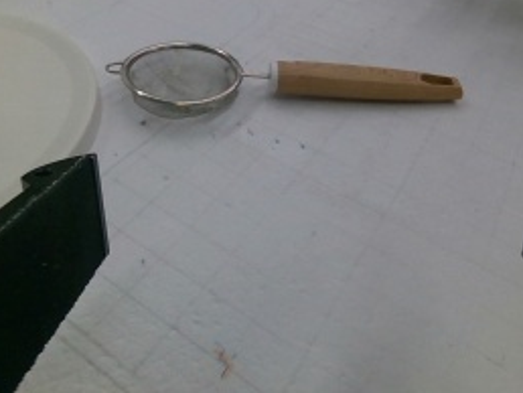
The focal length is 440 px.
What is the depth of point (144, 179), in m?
0.22
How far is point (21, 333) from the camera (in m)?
0.07
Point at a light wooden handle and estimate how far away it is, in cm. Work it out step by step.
Pixel: (317, 80)
Opposite edges: (279, 77), (461, 90)
Span in pixels = sqrt((461 - 279)^2 + (90 - 77)^2) = 182 px
Real span ≈ 11.9 cm
Depth = focal length * real span / span in pixels = 440 * 11.9 / 182 = 28.8 cm
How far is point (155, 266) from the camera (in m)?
0.18
